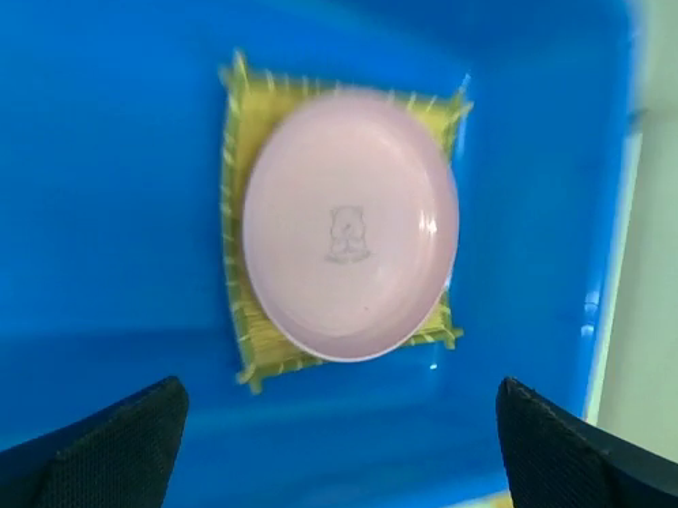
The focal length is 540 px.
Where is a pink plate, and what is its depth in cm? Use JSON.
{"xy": [351, 226], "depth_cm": 42.1}
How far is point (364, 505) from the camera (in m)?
0.320
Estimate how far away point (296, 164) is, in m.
0.380
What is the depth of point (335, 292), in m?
0.421
